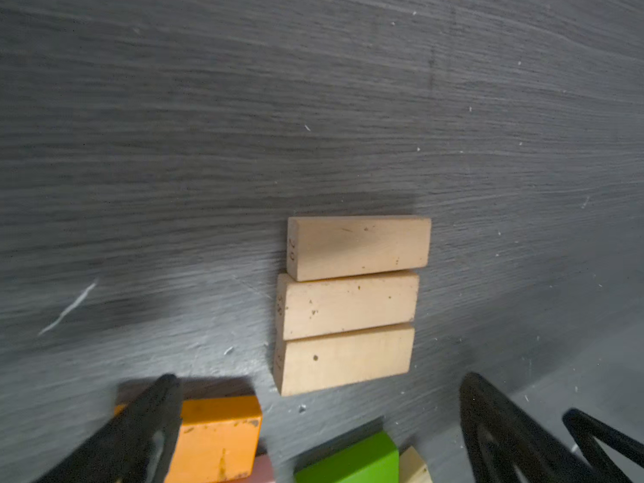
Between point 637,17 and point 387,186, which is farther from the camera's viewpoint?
point 637,17

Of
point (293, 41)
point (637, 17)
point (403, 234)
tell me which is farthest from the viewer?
point (637, 17)

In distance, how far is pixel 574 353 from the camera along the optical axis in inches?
10.96

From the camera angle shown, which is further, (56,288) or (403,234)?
(403,234)

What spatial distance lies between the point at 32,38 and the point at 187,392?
5.21 inches

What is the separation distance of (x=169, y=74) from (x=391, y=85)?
101mm

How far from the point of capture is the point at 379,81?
0.139 meters

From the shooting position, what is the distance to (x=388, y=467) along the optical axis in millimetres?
170

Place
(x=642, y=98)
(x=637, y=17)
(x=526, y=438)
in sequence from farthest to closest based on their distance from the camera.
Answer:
(x=642, y=98), (x=637, y=17), (x=526, y=438)

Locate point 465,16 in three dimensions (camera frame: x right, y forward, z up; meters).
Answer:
(0.079, 0.155, 0.116)

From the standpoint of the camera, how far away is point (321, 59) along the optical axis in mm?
125

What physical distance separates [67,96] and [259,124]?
0.211ft

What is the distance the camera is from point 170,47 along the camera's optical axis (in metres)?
0.101

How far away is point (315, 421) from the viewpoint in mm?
162

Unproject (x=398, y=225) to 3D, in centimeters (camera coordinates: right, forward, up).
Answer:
(3.8, 14.3, 0.8)

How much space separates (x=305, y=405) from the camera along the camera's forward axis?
0.515 feet

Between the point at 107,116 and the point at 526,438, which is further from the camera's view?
the point at 107,116

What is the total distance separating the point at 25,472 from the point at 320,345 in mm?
118

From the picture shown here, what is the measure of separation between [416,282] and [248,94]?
0.385 ft

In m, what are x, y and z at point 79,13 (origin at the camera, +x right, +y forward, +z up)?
(-0.079, 0.089, 0.069)

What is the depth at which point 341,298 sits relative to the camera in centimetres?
13.6

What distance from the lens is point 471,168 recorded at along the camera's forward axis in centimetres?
17.8

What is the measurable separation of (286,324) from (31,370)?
0.300ft
